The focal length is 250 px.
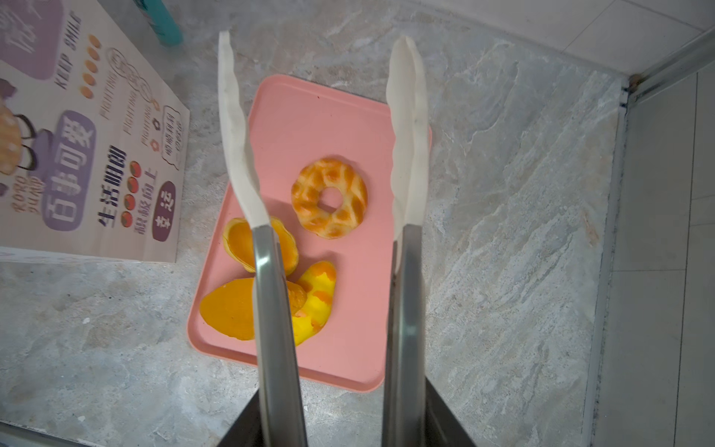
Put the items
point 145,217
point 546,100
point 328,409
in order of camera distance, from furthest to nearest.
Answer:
point 546,100, point 328,409, point 145,217

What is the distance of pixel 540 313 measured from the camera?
37.0 centimetres

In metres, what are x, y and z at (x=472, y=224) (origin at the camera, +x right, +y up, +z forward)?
(0.193, 0.024, 0.379)

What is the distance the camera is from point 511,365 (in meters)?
0.36

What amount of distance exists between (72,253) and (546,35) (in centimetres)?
70.4

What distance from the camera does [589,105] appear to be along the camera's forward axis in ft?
1.38

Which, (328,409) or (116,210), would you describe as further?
(328,409)

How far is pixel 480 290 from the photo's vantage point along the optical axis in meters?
0.37

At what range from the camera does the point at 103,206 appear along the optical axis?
0.775 feet

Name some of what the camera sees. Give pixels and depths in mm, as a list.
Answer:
- pink tray (349, 116): 384 mm

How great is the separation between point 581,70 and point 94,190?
695mm

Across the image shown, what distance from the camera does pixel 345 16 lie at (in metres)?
0.41

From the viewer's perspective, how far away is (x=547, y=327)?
368 millimetres

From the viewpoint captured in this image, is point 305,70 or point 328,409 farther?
point 305,70

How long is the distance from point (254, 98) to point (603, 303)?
62.9cm

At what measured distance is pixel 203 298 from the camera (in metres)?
0.31

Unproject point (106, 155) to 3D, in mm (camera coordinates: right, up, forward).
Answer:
(-224, 77, 237)

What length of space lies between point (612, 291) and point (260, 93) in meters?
0.65
